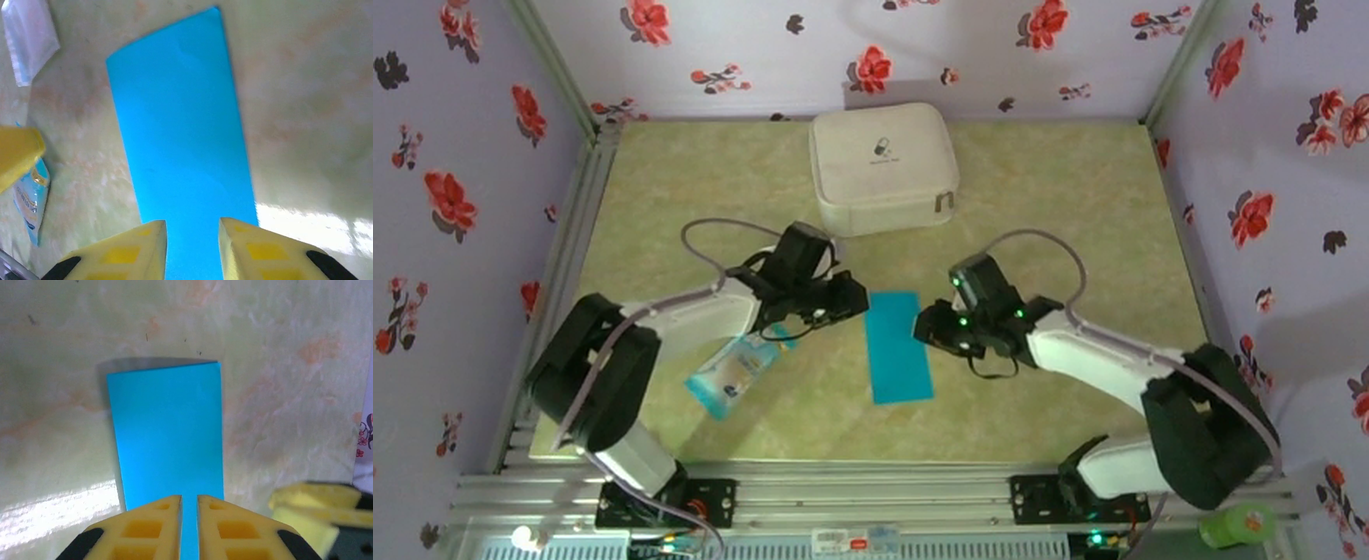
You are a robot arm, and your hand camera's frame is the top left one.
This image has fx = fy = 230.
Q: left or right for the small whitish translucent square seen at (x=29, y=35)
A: Left
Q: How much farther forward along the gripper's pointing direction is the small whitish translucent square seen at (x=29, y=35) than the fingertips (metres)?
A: 0.198 metres
